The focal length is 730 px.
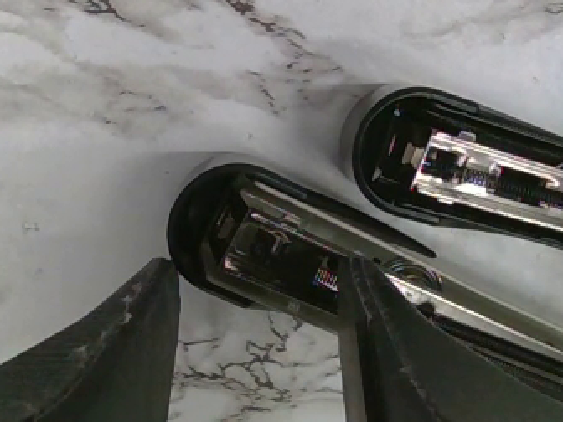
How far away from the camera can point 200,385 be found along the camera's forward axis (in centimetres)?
18.2

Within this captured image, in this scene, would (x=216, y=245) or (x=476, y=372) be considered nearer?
(x=476, y=372)

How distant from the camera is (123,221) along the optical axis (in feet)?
0.55

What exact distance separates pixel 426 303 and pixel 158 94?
77 mm

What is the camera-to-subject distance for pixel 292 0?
0.524 feet

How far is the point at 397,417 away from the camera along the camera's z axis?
0.247 ft

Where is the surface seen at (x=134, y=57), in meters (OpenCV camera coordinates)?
(-0.032, -0.033, 0.157)

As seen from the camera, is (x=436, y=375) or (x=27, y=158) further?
(x=27, y=158)

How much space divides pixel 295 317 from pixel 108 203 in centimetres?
5.0

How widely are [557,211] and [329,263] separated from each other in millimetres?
51

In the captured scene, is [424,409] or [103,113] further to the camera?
[103,113]

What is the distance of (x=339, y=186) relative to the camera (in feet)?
0.57

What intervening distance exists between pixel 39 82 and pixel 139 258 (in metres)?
0.04

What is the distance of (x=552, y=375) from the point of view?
6.97 inches

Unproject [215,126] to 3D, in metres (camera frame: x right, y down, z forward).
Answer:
(-0.015, -0.019, 0.165)

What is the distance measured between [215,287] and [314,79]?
0.05m

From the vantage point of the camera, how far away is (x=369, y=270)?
134mm

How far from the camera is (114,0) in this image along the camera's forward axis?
15.3 cm

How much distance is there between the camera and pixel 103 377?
0.09m

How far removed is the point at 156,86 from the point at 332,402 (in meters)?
0.09

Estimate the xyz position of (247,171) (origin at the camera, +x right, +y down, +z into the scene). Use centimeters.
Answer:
(-0.8, -0.9, 16.1)
